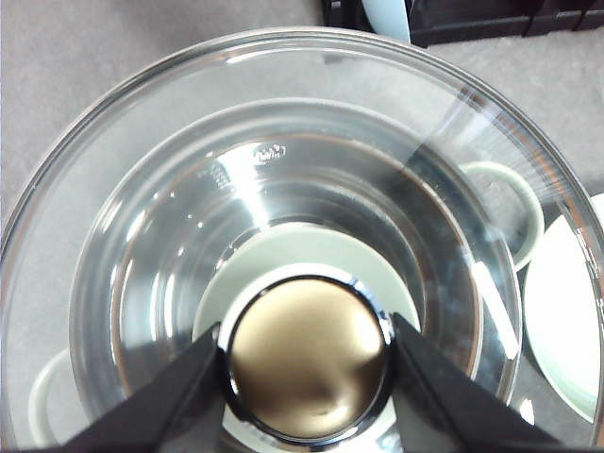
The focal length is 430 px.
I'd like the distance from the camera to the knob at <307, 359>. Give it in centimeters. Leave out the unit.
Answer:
10.2
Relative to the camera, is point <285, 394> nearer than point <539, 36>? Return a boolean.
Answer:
true
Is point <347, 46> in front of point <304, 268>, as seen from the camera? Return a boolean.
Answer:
false
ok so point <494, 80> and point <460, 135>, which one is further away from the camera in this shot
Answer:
point <494, 80>
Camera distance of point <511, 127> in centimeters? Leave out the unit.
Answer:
17.1
